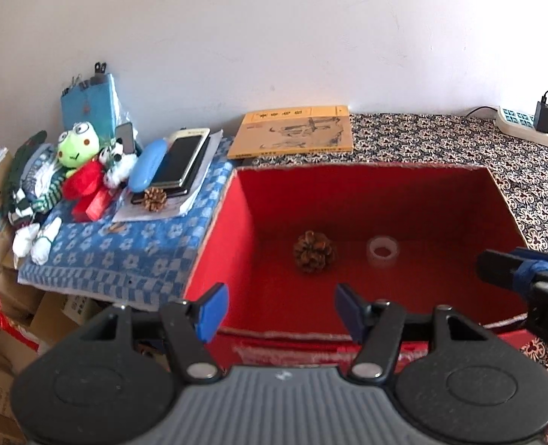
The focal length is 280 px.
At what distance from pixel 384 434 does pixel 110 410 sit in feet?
0.18

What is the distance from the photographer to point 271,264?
13.93 inches

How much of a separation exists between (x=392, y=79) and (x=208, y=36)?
42.1 cm

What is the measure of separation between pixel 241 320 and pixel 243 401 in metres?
0.26

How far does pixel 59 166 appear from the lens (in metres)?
0.61

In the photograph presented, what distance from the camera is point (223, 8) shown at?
18.30 inches

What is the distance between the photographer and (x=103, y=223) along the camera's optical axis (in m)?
0.52

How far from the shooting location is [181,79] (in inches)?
23.72

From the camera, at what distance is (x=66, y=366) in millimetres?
51

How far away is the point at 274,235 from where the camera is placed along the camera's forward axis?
1.207ft

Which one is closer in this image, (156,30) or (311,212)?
(311,212)

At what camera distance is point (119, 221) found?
513mm

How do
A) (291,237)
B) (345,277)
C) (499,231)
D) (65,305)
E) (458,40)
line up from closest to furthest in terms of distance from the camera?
(499,231) < (345,277) < (291,237) < (458,40) < (65,305)

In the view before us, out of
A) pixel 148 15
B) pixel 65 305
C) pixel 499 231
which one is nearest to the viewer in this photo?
pixel 499 231

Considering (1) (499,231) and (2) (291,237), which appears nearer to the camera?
(1) (499,231)

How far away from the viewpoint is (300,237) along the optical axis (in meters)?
0.33

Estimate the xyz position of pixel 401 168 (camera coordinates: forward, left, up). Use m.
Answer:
(0.262, -0.129, 0.055)

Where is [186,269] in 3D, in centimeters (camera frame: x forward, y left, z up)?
(39.7, 13.0, -7.0)

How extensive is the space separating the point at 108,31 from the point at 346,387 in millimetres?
824

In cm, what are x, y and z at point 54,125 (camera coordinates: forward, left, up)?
(69.4, 74.7, 32.3)

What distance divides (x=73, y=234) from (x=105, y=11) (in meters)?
0.56

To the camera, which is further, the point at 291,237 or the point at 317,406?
the point at 291,237

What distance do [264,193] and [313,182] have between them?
5.8 cm
